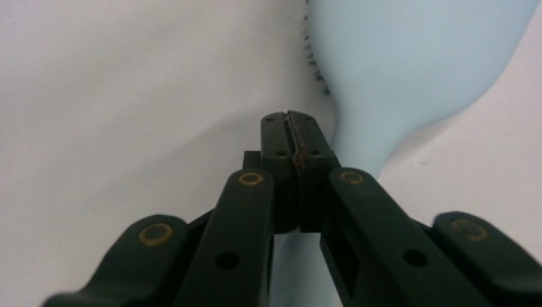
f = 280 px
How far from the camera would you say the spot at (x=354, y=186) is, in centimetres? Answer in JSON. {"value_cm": 7.1}
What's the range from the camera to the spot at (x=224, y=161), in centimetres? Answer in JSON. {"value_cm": 12.1}
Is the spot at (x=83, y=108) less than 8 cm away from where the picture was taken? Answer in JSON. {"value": false}
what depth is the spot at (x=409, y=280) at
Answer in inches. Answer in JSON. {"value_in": 1.7}
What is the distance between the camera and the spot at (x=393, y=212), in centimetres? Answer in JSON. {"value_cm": 6.1}
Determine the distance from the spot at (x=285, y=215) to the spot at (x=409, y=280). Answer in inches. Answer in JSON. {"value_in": 1.6}
